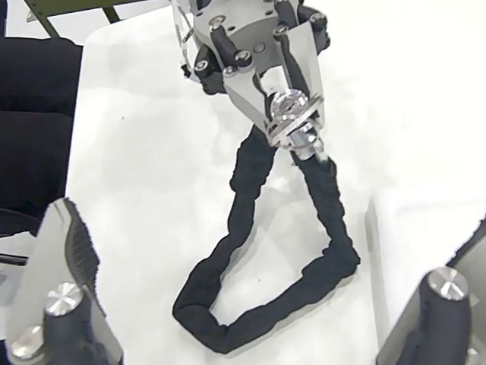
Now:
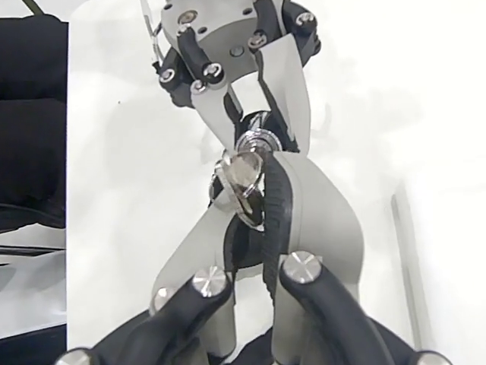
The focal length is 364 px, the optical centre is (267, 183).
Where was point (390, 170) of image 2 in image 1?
[366, 189]
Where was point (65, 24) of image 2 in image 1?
[80, 47]
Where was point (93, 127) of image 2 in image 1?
[97, 138]
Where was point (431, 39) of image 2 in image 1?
[410, 76]
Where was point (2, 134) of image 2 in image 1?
[10, 142]
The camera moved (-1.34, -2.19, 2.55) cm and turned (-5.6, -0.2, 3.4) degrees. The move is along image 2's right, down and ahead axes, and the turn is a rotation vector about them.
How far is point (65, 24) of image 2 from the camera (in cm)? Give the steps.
Match in image 1: (80, 47)
Lens distortion: small
With the camera's turn undone = (80, 47) rotated by (5.6, 0.2, -3.4) degrees = (65, 17)
Parallax in y = 17 - 24 = -7 px, too small to triangulate
Depth by eye ≈ 60.1 cm
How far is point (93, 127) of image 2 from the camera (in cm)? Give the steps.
Match in image 1: (97, 138)
Lens distortion: small
With the camera's turn undone = (97, 138) rotated by (5.6, 0.2, -3.4) degrees = (92, 112)
Parallax in y = 112 - 127 = -15 px
Pixels from centre = 112 - 183 = -71 px
Depth = (focal length * move down - pixels from centre * move ahead) / parallax = (364 * (-2.19) - (-71) * 2.55) / (-15) = (-797.16 - (-181.05)) / (-15) = -616.11 / (-15) = 41.1 cm
